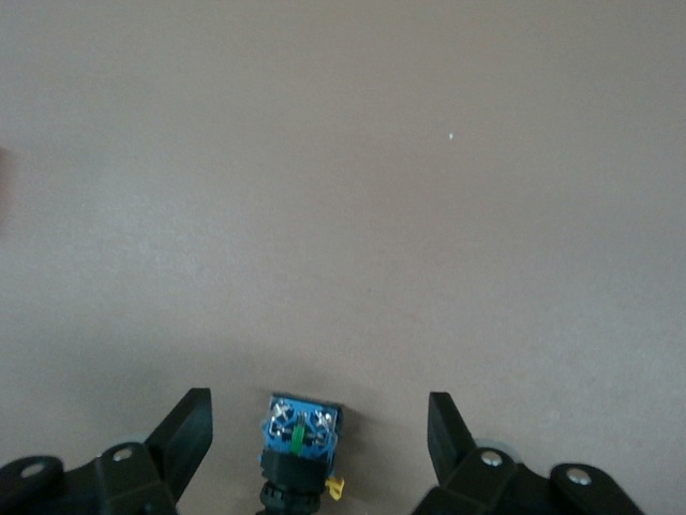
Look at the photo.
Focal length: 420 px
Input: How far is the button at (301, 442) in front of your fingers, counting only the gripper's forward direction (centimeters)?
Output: 2.2 centimeters
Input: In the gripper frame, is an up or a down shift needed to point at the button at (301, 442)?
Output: down
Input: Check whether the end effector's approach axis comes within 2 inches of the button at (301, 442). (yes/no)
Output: yes
